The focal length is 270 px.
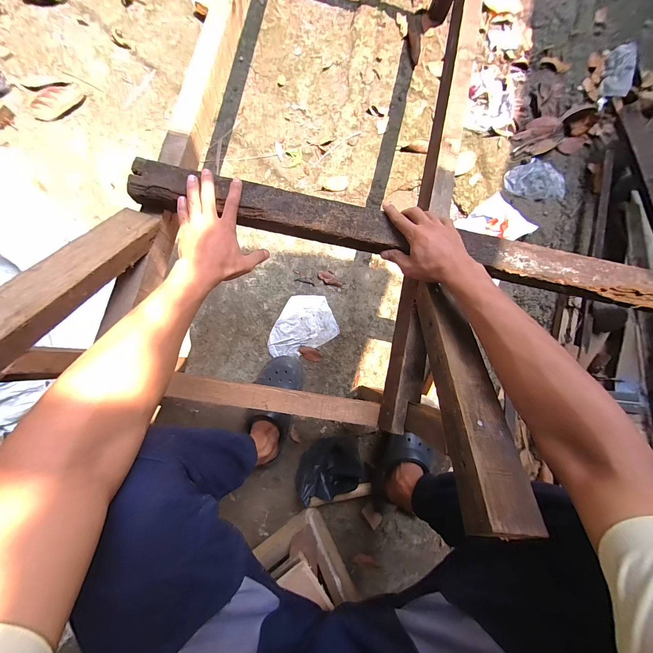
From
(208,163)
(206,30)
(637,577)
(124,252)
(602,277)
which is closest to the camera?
(637,577)

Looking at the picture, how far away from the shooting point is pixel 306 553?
55.5cm

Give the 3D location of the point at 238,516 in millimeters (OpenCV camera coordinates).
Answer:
(-222, 479, 695)

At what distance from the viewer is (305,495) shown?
2.123 feet

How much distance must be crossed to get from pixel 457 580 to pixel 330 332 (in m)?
0.55

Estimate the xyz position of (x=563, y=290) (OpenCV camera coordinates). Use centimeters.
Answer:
(40.1, -6.1, 46.4)

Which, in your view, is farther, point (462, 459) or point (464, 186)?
point (464, 186)

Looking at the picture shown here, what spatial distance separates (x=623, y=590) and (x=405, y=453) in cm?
47.7

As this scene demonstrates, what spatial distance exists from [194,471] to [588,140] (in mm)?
1440

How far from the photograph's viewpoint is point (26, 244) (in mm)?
618

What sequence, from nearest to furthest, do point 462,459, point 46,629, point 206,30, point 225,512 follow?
point 46,629, point 462,459, point 206,30, point 225,512

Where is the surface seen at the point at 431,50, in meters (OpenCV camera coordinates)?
(0.346, -0.909, 0.905)

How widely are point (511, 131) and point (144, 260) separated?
113.8 centimetres

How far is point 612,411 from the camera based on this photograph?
0.779 feet

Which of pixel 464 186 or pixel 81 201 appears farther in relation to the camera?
pixel 464 186

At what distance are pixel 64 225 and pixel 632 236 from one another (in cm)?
160.0

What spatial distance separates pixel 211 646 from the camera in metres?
0.26

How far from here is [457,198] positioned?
872 millimetres

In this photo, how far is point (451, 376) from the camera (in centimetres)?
33.1

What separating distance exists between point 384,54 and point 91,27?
2.865 ft

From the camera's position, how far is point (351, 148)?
841 millimetres

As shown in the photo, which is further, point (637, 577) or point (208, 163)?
point (208, 163)

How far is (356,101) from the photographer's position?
2.824 feet
